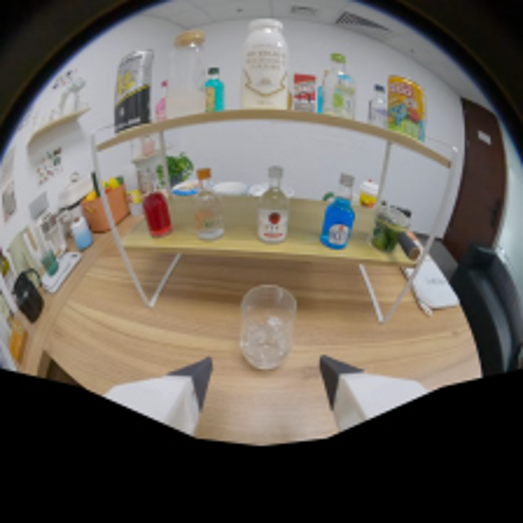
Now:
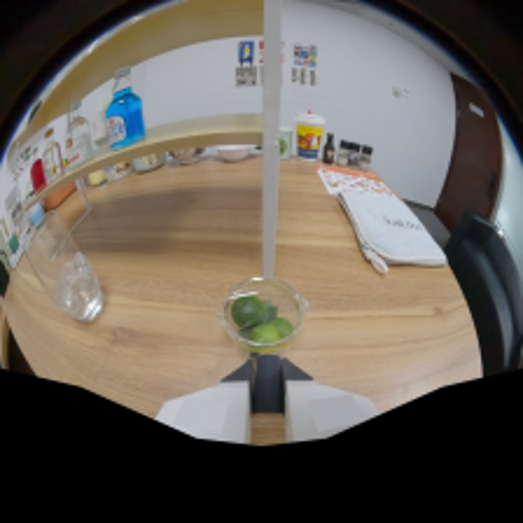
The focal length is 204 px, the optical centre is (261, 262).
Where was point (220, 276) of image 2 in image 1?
[358, 325]
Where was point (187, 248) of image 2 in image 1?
[328, 306]
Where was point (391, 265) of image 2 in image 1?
[432, 310]
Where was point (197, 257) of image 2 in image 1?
[339, 313]
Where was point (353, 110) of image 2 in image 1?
[375, 151]
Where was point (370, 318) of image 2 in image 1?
[426, 340]
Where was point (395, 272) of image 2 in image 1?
[434, 313]
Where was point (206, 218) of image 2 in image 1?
[327, 281]
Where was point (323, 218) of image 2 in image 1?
[394, 280]
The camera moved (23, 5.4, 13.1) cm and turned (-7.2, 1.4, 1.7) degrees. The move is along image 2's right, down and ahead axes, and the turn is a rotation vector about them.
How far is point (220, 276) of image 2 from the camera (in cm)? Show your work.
In image 1: (358, 325)
Lens distortion: too large to triangulate
Depth ≈ 23.6 cm
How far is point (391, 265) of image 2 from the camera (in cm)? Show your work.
In image 1: (432, 310)
Lens distortion: too large to triangulate
Depth ≈ 25.1 cm
